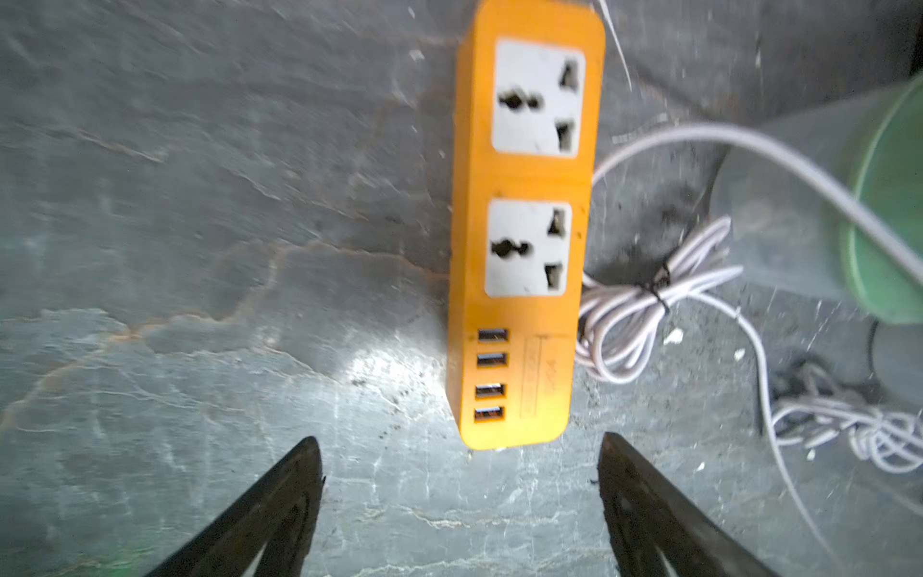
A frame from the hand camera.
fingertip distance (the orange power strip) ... 5 inches
